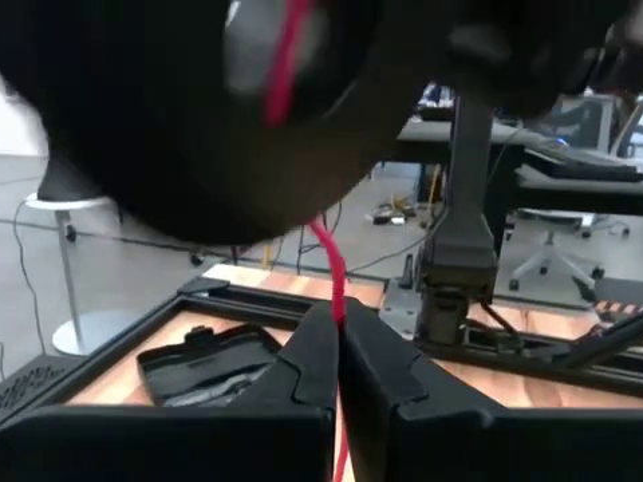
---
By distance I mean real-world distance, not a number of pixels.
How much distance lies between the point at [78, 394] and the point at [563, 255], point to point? 2.92 m.
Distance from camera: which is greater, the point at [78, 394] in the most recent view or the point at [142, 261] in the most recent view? The point at [142, 261] in the most recent view.
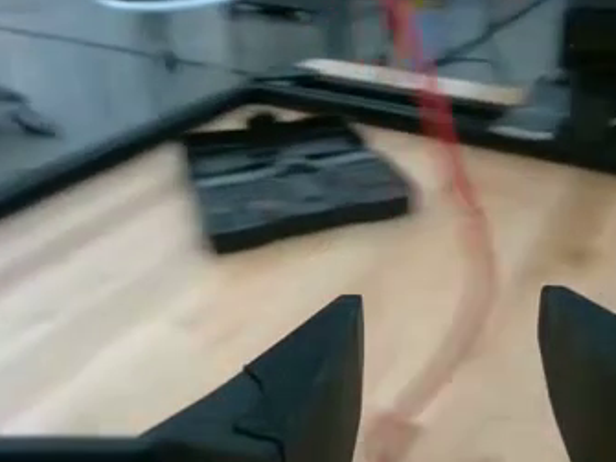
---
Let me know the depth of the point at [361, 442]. 0.28 m.
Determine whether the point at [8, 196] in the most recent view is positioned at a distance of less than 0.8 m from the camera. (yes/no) Yes.
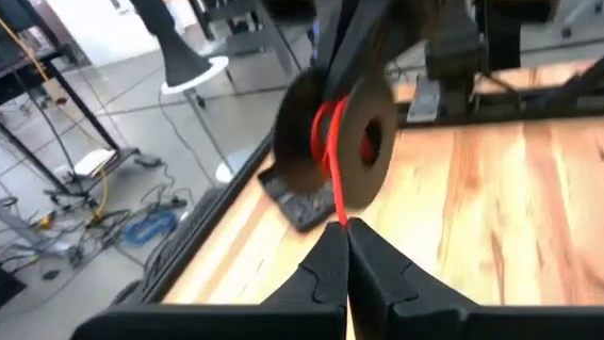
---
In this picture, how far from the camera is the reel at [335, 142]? 0.16 m.
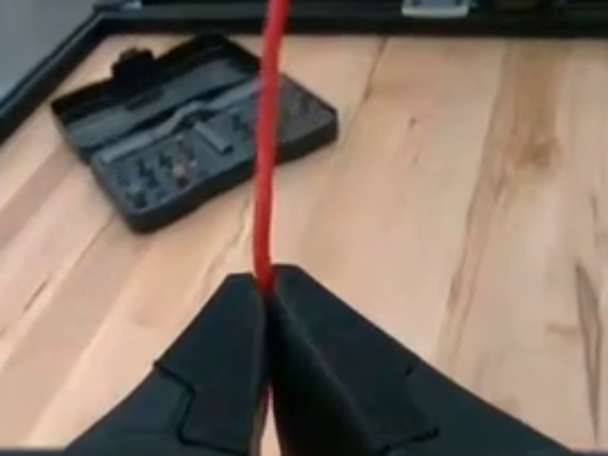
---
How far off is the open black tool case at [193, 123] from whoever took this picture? 0.50 m.
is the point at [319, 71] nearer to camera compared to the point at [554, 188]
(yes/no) No.
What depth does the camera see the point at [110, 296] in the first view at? 2.24 m.
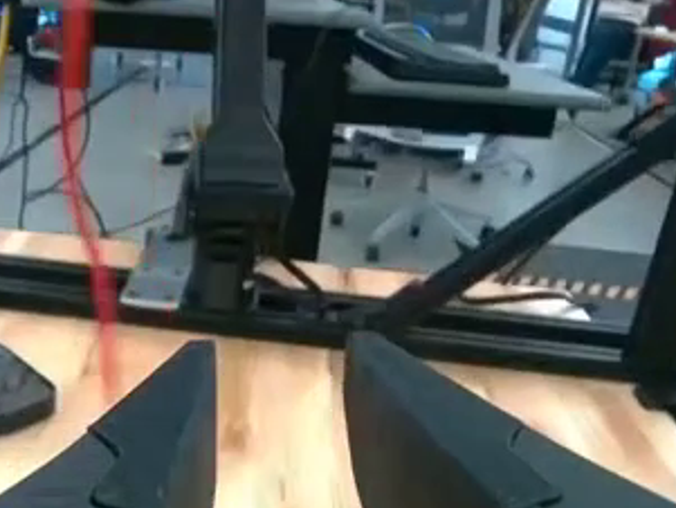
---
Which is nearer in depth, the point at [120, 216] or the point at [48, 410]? The point at [48, 410].
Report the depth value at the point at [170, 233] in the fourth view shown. 0.45 m.
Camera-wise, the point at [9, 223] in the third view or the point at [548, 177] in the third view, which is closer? The point at [548, 177] in the third view.
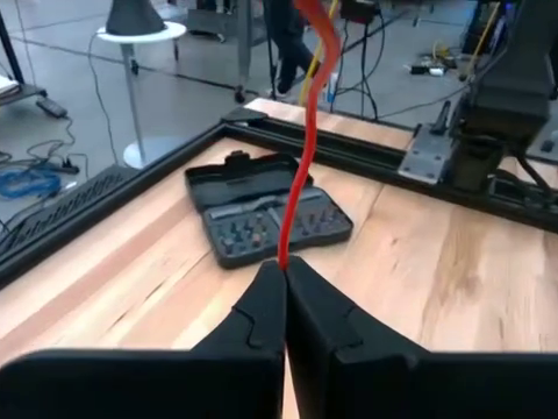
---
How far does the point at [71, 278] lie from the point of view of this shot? 0.36 m.
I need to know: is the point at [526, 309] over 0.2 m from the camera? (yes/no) Yes.
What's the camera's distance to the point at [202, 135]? 0.58 m.
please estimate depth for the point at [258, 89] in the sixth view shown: 2.81 m.
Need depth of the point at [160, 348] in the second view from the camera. 0.35 m.
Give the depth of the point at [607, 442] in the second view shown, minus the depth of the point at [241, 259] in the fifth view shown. -0.54 m.
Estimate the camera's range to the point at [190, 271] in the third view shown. 0.52 m.
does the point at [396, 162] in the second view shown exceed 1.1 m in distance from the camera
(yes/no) No.
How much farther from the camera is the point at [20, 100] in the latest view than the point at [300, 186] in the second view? 2.00 m.
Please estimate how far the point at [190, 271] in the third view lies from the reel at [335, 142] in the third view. 0.44 m.
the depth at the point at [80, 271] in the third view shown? 1.97 m.
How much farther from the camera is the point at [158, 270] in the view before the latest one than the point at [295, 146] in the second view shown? 0.09 m.
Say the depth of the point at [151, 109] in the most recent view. 2.51 m.
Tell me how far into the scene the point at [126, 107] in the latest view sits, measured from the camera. 2.52 m.
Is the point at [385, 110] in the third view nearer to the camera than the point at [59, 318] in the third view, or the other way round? The point at [385, 110] in the third view.
